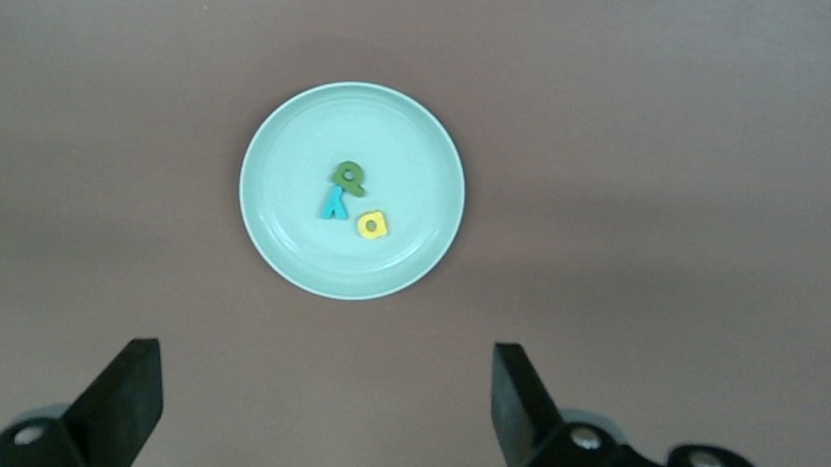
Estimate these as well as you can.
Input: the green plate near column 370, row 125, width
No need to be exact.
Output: Roughly 0.20 m
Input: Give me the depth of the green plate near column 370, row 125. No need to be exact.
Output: Roughly 0.51 m
